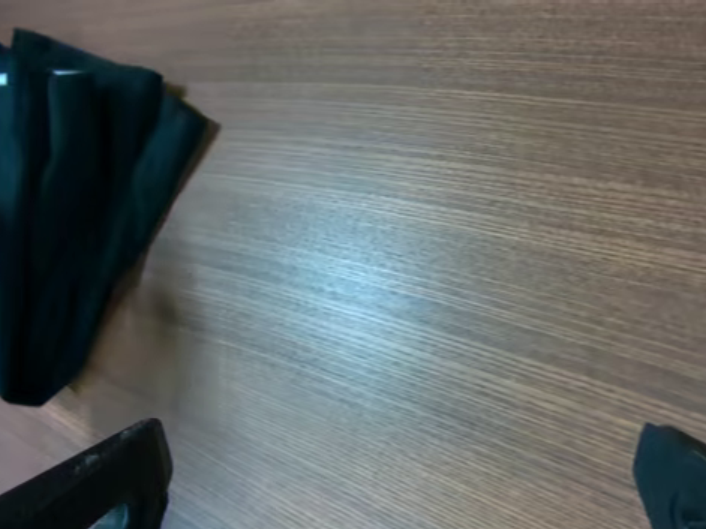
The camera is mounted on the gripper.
In the left-right direction, how far is the dark fabric at [66, 149] from the fingers (meters)? Return JSON. Positive means right. Answer: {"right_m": -0.267}
In gripper-forward terms, how far away is the dark fabric at [66, 149] from the tips (meters)? Return JSON. Answer: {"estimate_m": 0.298}
